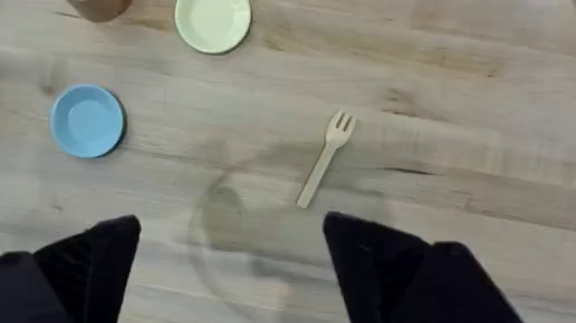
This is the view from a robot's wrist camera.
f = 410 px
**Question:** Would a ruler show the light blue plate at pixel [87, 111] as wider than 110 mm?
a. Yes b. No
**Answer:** b

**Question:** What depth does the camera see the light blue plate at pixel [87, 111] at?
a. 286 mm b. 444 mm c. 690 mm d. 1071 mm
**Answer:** b

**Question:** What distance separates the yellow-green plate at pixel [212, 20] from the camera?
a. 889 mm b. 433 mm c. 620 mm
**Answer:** b

